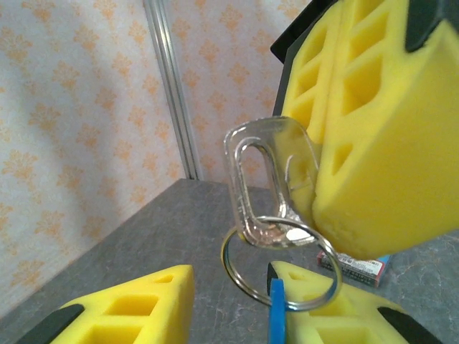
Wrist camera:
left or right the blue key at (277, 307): right
